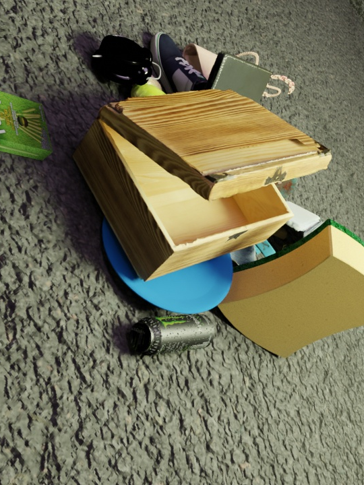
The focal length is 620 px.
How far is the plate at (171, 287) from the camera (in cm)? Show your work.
Edge pixels: (103, 248), (231, 283)
Actual size ≈ 20.5 cm
Apparent size = sqrt((231 - 103)^2 + (283 - 248)^2) = 133 px
Depth = focal length * actual size / apparent size = 620 * 20.5 / 133 = 95.6 cm
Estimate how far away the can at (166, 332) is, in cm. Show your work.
Edge pixels: (127, 339), (215, 328)
Actual size ≈ 12.8 cm
Apparent size = sqrt((215 - 127)^2 + (339 - 328)^2) = 89 px
Depth = focal length * actual size / apparent size = 620 * 12.8 / 89 = 89.2 cm
